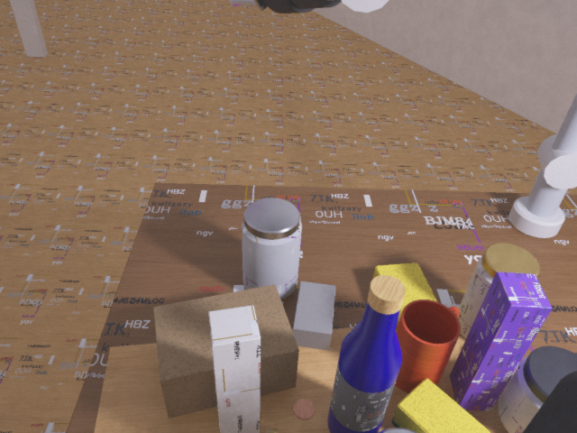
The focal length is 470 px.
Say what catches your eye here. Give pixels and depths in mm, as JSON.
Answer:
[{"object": "bottle", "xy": [369, 363], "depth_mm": 437}, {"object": "box", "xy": [195, 354], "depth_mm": 525}, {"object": "block", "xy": [314, 316], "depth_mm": 625}, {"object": "coin", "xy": [304, 409], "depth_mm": 561}]

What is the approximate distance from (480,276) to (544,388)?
0.147m

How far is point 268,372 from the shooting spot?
54.5cm

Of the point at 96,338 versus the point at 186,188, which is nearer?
the point at 186,188

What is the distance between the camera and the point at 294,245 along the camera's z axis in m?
0.635

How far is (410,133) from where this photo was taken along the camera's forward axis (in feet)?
8.542

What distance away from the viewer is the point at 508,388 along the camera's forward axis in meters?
0.545

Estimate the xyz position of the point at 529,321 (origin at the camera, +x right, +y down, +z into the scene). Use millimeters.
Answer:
(237, 103, 465)

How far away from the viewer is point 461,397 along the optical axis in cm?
56.2

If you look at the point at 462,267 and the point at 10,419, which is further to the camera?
the point at 10,419

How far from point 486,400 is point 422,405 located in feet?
0.286

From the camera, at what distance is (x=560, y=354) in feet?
1.725

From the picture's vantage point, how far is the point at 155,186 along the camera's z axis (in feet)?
2.946

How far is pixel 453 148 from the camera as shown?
250.1 cm

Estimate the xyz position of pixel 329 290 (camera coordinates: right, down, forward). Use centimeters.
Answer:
(5.7, 10.4, 66.1)

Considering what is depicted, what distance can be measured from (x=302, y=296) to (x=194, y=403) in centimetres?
19.7

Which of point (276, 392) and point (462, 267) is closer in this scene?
point (276, 392)

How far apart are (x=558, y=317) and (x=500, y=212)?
24.7 cm
